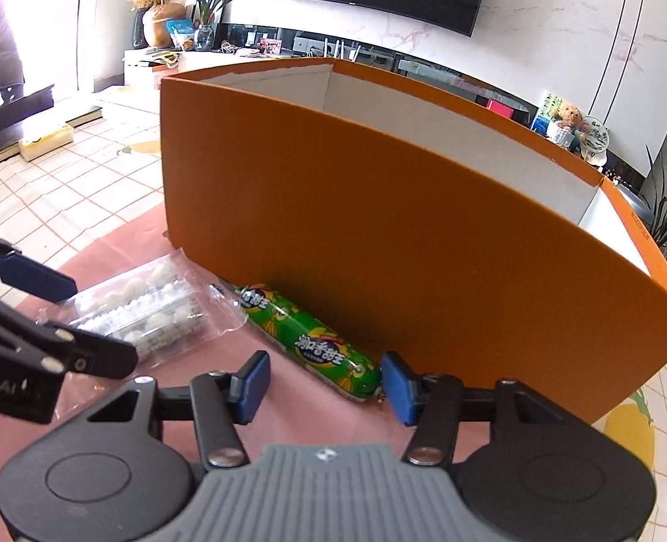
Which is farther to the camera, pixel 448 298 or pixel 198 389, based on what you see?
pixel 448 298

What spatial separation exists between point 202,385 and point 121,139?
1.264ft

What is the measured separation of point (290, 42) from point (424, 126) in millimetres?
1860

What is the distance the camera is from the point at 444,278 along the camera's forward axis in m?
0.133

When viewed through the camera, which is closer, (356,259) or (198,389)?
(198,389)

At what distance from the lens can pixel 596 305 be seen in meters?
0.105

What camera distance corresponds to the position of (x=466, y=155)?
0.954 feet

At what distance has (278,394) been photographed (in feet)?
0.513

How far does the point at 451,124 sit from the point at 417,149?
21.0 cm

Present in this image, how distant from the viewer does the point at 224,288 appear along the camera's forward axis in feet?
0.652

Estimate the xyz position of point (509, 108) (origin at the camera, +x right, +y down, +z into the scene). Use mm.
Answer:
(851, -793, 1351)

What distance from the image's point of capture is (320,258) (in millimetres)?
158

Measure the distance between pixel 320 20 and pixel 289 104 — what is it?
1.927 meters

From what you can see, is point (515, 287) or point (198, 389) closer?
point (198, 389)

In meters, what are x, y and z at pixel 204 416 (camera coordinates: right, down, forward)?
(-0.030, 0.034, 0.070)

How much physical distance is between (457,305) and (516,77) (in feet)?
5.716

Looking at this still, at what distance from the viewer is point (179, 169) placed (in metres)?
0.170

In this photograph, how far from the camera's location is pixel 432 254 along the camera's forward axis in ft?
0.425

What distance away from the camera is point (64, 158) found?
0.939 feet

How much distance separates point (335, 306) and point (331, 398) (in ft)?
0.153

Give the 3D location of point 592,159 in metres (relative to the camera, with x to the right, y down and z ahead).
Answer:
(1.283, -0.559, 1.252)

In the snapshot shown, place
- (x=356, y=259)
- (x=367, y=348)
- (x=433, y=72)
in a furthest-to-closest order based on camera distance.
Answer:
(x=433, y=72)
(x=367, y=348)
(x=356, y=259)

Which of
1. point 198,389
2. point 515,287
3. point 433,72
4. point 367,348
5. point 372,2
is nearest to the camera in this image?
point 198,389
